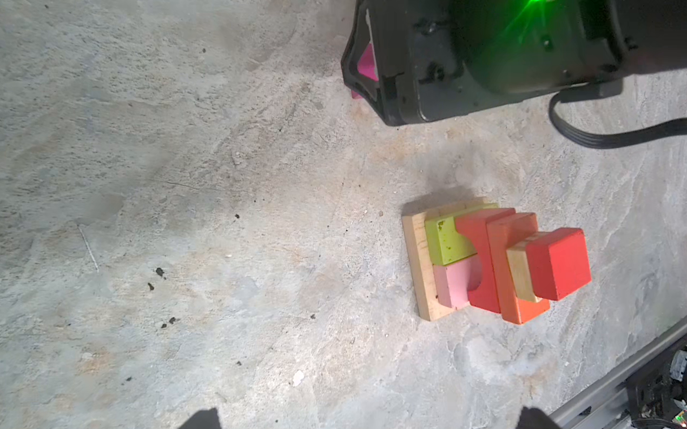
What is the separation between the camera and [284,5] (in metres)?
0.237

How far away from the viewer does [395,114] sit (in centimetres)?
16.9

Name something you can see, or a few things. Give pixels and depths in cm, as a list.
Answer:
- tower (496, 261): 21.9 cm

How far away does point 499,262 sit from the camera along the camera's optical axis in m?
0.218

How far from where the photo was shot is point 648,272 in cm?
39.8

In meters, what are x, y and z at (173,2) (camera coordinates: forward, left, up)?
(0.213, 0.095, 0.111)

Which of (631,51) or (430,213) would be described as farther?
(430,213)

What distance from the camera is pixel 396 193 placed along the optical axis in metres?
0.267

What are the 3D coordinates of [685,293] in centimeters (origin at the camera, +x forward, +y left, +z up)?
(43.2, -43.9, -9.5)

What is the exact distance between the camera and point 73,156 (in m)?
0.194

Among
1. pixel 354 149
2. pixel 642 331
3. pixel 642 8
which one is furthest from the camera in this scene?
pixel 642 331

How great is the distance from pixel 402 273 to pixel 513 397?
0.162 metres

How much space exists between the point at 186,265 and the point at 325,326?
9.4 cm

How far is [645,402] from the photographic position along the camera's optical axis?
372 millimetres

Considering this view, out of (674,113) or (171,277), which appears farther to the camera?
(674,113)

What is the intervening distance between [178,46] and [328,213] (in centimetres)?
12.5

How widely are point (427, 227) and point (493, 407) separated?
0.555 ft

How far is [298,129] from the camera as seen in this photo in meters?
0.239
